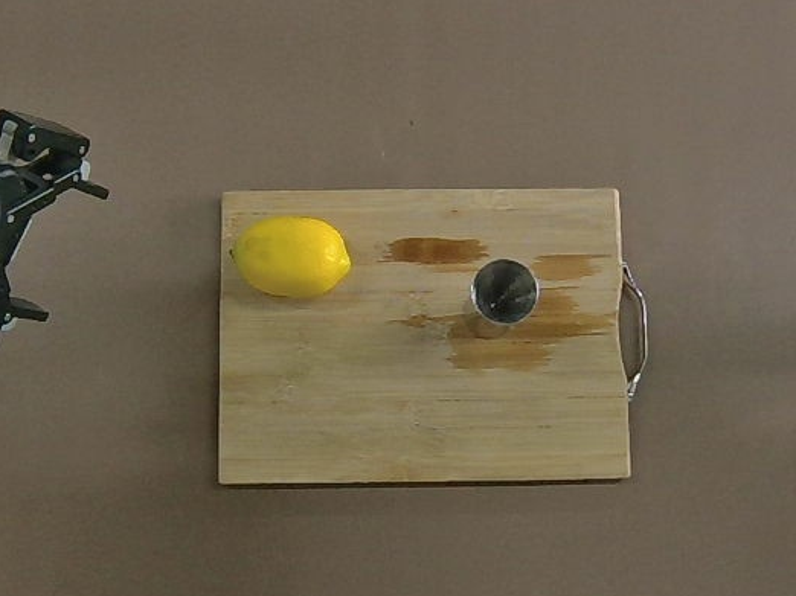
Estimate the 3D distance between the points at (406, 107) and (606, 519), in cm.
38.7
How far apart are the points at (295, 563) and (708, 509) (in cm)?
34.2
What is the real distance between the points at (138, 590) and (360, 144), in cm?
41.5
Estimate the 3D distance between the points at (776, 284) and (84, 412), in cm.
59.1
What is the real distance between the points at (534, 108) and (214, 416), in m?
0.378
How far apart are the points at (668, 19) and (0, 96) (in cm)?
58.6
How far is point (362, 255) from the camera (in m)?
0.873
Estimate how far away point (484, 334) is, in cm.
86.3
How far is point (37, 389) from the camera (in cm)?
86.7
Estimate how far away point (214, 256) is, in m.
0.878
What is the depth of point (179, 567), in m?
0.851
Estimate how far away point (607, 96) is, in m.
0.912
